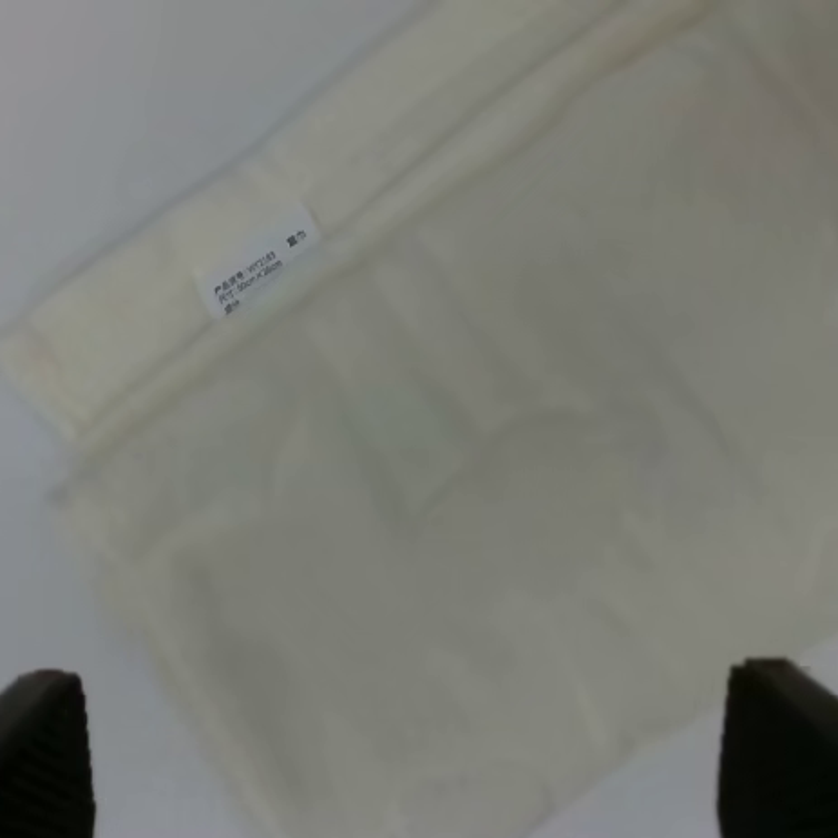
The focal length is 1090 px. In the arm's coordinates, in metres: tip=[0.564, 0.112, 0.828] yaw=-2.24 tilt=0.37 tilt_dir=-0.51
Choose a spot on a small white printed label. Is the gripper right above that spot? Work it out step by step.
Small white printed label: pixel (256, 283)
Where the gripper would land: (422, 565)
Offset right in the image ≈ -0.034 m
Offset up in the image ≈ 0.060 m
Image right, in the arm's axes = (cos(yaw), sin(yaw)) = (cos(-2.24), sin(-2.24)) = (-0.620, -0.784)
Image up, in the arm's axes = (-sin(yaw), cos(yaw)) = (0.784, -0.620)
Move = offset right · image right + offset up · image up = -0.034 · (-0.620, -0.784) + 0.060 · (0.784, -0.620) = (0.068, -0.011) m
Goal = tip + move = (0.564, 0.112) + (0.068, -0.011) = (0.632, 0.101) m
Length of the move = √(0.068² + (-0.011)²) = 0.069 m
Lined up (within 0.02 m)? 0.069 ≥ 0.02, so no
